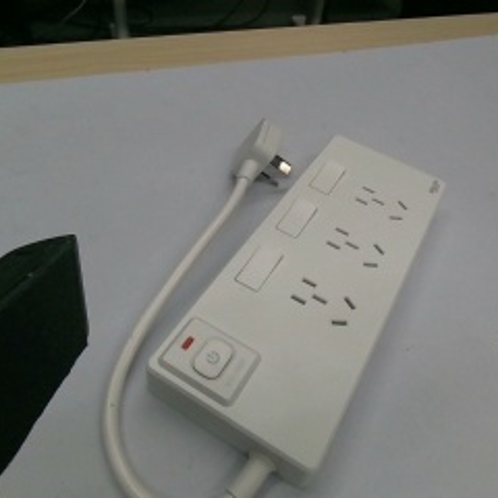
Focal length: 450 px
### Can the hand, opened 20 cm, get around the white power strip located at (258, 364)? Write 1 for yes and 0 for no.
1

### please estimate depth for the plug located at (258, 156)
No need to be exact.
29 cm

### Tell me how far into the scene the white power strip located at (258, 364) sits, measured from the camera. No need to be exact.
21 cm

